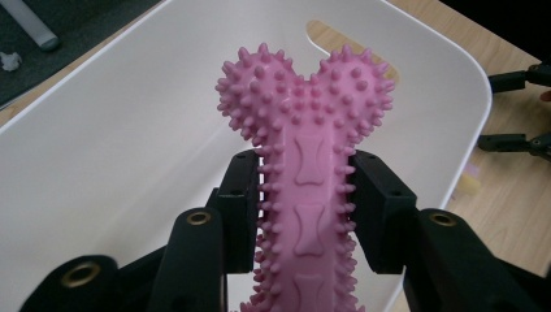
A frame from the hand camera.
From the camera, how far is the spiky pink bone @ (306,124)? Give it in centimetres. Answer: 7.9 cm
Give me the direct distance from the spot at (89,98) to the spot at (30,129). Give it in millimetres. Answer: 32 mm
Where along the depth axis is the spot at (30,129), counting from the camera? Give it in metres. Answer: 0.141 m
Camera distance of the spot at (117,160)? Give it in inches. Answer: 8.3 in
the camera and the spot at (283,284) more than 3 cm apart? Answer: Yes
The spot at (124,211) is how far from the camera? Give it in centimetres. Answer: 24.5 cm
